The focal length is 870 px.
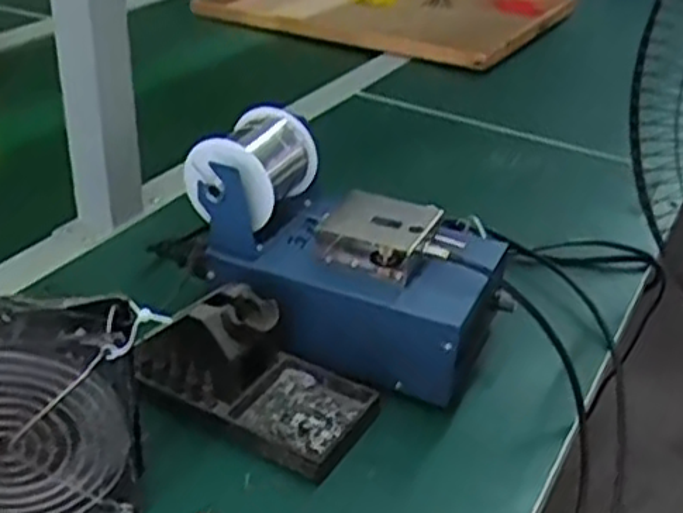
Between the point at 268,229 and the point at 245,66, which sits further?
the point at 245,66

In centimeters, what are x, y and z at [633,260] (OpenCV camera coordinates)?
(24.7, 0.3, 72.6)

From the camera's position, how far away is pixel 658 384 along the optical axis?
1.599 m

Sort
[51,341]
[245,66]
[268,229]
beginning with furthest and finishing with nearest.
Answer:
[245,66], [268,229], [51,341]

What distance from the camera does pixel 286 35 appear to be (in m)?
1.286

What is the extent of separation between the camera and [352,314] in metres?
0.548

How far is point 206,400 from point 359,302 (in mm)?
110

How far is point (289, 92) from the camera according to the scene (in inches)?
53.00

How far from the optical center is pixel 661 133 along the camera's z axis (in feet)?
2.105

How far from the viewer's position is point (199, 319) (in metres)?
0.513

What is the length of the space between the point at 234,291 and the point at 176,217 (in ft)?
0.438

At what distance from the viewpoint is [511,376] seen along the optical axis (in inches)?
22.75

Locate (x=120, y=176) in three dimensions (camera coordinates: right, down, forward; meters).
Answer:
(-0.181, -0.065, 0.716)

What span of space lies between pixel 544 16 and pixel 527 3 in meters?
0.054

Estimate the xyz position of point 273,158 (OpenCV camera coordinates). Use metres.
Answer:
(-0.045, -0.065, 0.580)

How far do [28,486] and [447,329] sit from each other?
9.60 inches

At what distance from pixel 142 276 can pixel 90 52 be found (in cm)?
17.5

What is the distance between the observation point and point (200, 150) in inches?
22.10

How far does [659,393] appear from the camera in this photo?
5.306 ft

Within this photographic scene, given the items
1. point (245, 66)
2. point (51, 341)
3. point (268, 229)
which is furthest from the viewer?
point (245, 66)

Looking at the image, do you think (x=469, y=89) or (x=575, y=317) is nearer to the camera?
(x=575, y=317)

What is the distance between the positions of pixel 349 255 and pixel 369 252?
0.016 m

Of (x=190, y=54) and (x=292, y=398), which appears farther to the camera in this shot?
(x=190, y=54)
